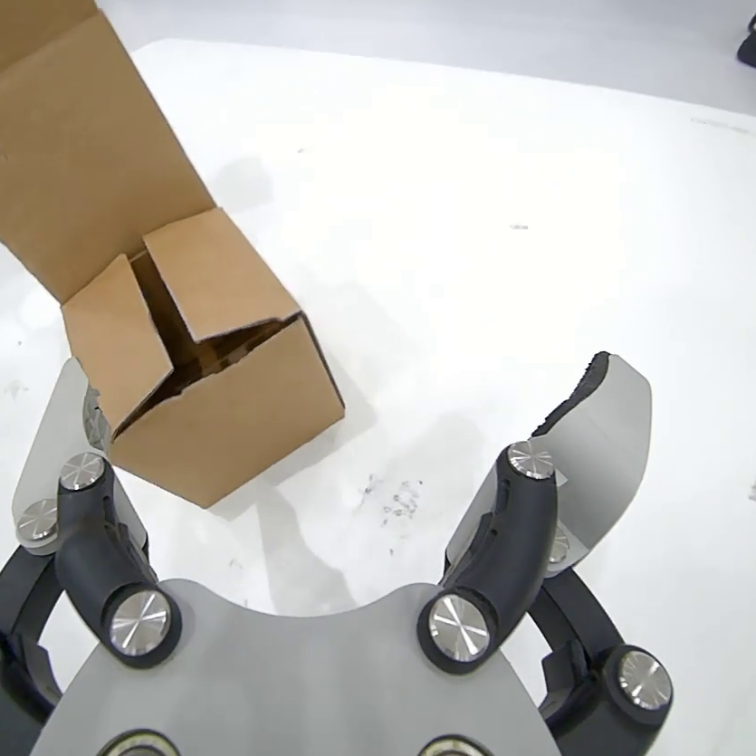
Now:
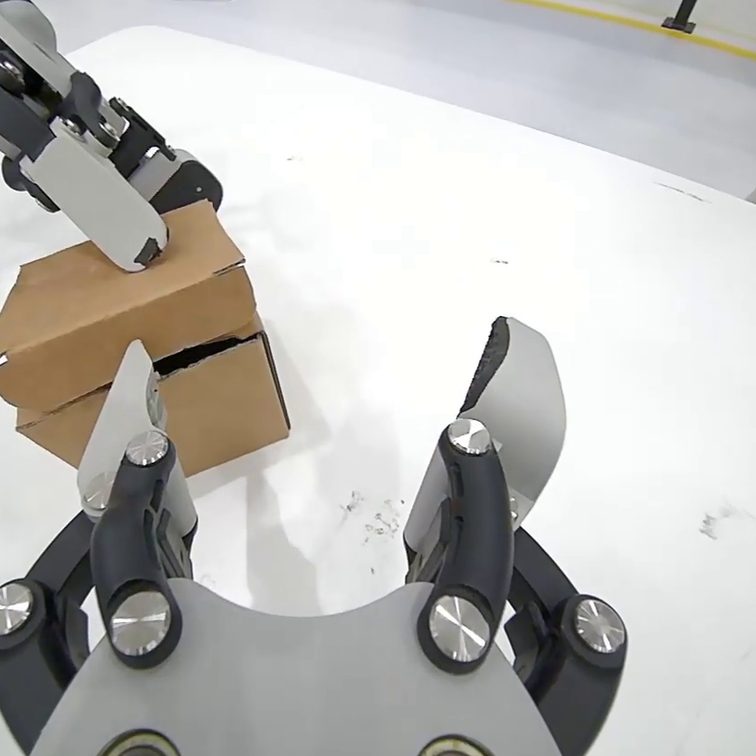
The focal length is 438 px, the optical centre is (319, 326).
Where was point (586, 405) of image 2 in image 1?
hidden
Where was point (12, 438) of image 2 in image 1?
hidden
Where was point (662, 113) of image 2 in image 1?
[722, 41]
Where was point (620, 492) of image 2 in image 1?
[657, 464]
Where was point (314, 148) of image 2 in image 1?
[325, 135]
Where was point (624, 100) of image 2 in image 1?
[677, 33]
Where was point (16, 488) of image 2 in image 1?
hidden
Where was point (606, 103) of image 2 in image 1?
[657, 39]
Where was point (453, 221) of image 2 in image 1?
[468, 191]
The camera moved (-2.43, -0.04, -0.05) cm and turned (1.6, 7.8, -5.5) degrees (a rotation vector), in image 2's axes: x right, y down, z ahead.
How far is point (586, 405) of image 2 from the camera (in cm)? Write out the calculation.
Same point in image 1: hidden, so can't triangulate
Estimated depth ≈ 20.0 cm
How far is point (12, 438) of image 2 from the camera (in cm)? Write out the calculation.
Same point in image 1: hidden, so can't triangulate
Estimated depth ≈ 22.0 cm
